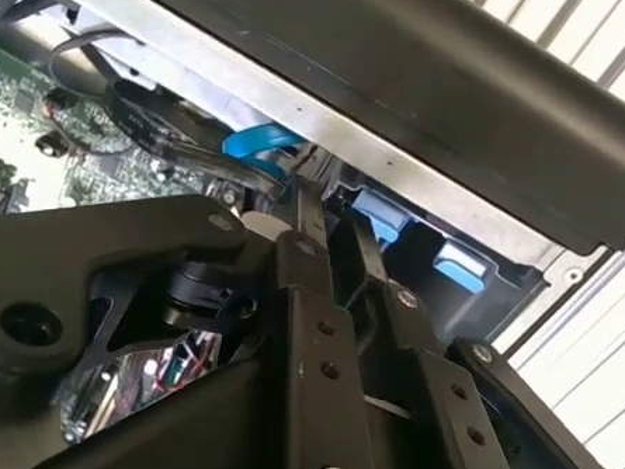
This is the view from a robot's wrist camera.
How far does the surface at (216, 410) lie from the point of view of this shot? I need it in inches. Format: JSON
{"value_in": 3.1}

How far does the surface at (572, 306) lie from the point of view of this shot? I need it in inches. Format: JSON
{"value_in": 13.6}

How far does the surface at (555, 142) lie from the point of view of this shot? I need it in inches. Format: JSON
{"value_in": 5.6}

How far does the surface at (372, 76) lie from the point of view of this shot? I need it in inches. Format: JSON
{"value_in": 5.5}

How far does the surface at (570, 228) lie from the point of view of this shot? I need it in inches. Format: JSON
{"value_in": 5.9}

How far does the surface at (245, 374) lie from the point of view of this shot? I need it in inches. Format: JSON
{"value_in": 3.5}

